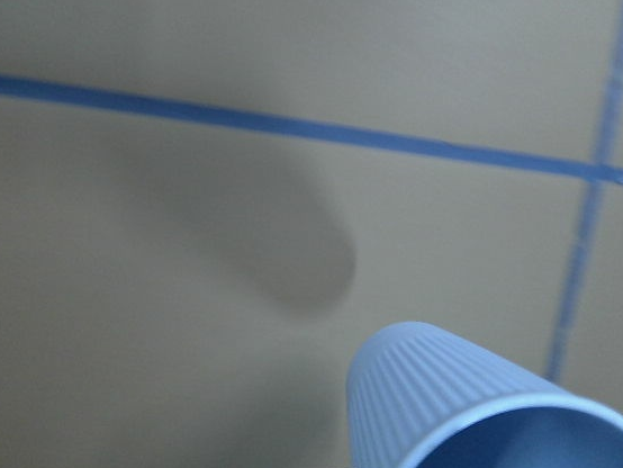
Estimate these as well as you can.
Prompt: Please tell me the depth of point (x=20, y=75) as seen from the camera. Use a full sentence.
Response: Relative to the camera, point (x=20, y=75) sits at a depth of 25.4 centimetres.

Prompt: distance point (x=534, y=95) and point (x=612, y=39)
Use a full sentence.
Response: Point (x=612, y=39) lies at a distance from point (x=534, y=95) of about 6.1 centimetres.

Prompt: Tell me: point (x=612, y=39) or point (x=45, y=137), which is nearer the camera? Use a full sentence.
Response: Of point (x=612, y=39) and point (x=45, y=137), nearest the camera position is point (x=45, y=137).

